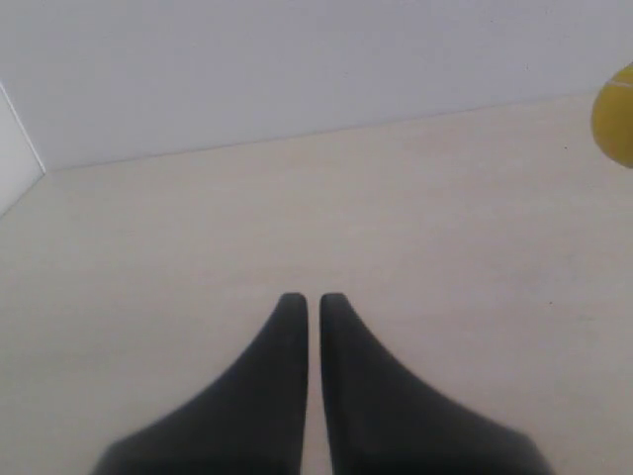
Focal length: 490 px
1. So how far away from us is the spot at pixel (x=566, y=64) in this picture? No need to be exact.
0.63 m
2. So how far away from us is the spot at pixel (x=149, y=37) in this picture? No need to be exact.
0.59 m
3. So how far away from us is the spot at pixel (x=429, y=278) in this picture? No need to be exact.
0.40 m
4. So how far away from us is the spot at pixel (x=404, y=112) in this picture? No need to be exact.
0.66 m
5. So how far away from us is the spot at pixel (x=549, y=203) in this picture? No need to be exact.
0.46 m
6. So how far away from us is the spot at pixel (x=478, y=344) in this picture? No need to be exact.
0.33 m
